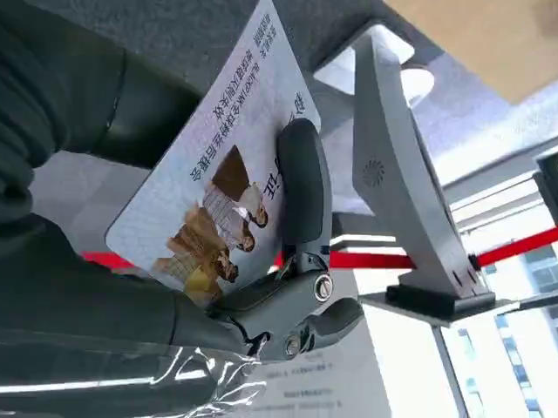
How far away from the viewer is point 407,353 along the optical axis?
3.206 meters

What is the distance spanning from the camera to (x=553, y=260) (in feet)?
10.173

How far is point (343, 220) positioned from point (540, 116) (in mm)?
1624

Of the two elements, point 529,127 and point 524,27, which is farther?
point 529,127

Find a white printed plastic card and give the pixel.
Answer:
(214, 173)

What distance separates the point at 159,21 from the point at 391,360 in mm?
2877

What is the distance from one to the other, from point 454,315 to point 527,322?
2.883m

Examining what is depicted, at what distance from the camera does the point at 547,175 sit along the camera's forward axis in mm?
3058

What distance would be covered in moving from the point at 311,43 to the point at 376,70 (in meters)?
0.264

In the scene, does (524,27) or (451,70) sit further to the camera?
(451,70)

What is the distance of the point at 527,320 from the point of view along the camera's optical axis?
125.40 inches

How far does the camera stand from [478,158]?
2.883m

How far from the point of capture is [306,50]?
1.431 meters

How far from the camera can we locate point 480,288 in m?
1.158

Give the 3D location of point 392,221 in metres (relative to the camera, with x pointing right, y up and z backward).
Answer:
(0.375, -0.042, -1.227)

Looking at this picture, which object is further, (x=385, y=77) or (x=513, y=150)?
(x=513, y=150)

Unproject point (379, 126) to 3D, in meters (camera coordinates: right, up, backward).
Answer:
(0.353, 0.288, -1.306)

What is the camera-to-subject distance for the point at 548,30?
39.2cm
